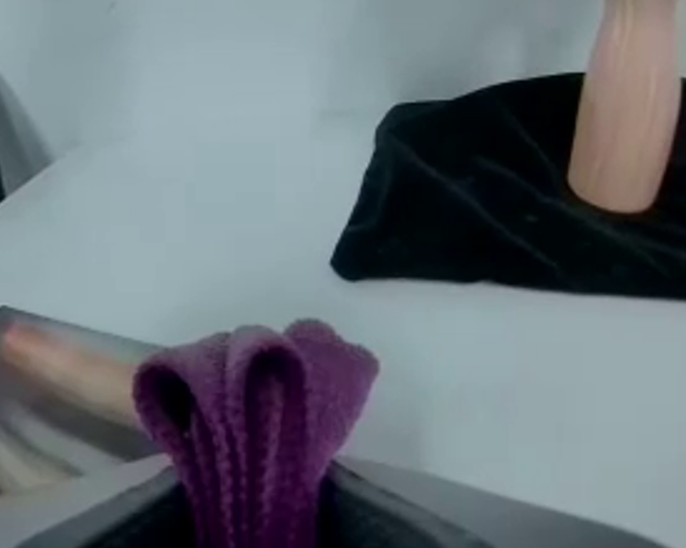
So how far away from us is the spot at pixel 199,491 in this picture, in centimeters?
7.5 centimeters from the camera.

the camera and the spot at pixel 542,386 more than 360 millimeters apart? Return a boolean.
False

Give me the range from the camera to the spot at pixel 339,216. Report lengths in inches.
The depth is 9.6 inches.

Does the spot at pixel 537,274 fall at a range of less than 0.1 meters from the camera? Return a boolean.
False

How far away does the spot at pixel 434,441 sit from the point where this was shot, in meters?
Roughly 0.135 meters from the viewpoint.

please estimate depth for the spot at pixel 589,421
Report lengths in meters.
Close to 0.131 meters.

